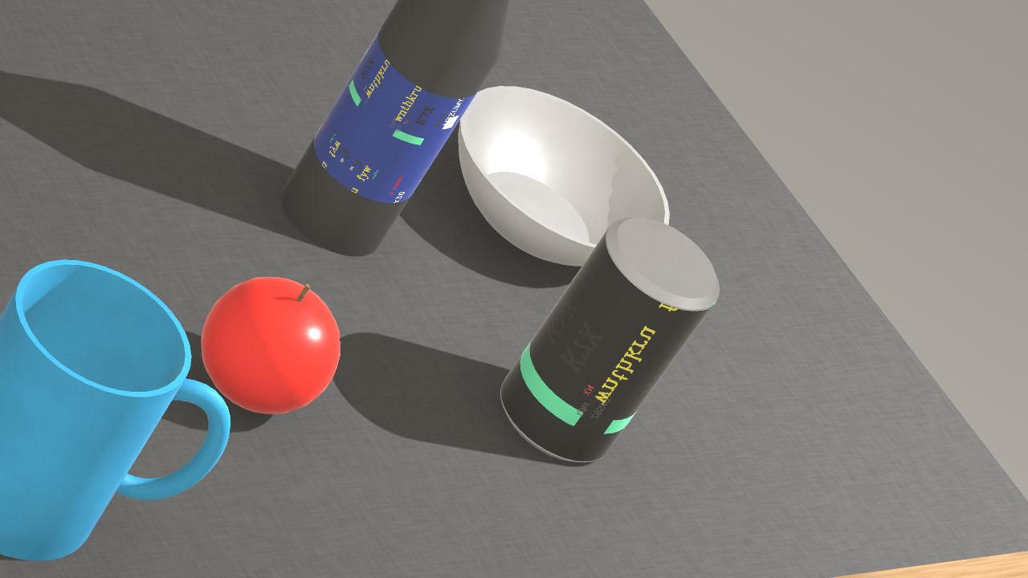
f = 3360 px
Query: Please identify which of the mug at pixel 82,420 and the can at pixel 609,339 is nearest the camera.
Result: The mug
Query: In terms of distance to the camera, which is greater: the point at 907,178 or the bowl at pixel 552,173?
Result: The point at 907,178
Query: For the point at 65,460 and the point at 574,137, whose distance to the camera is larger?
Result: The point at 574,137
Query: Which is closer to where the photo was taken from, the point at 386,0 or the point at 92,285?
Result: The point at 92,285
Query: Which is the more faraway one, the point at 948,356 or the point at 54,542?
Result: The point at 948,356
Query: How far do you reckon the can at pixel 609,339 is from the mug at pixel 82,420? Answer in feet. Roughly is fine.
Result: About 1 ft
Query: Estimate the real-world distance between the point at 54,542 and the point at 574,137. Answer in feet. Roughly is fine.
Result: About 2 ft
